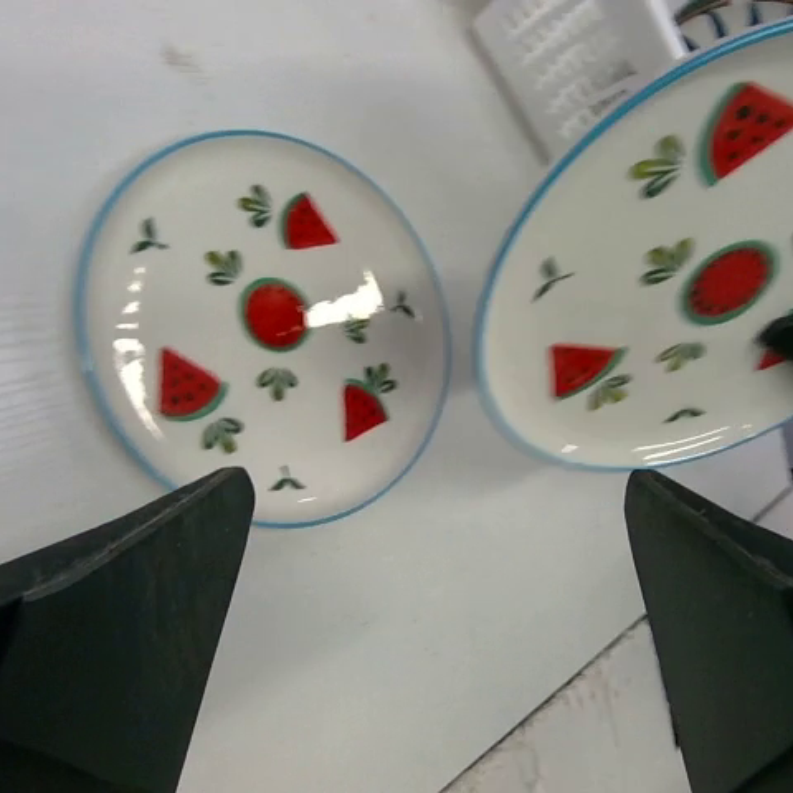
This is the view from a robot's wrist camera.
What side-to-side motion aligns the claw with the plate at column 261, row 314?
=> left by 0.100 m
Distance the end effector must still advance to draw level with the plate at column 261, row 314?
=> 0.169 m
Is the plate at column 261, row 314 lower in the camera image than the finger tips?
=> no
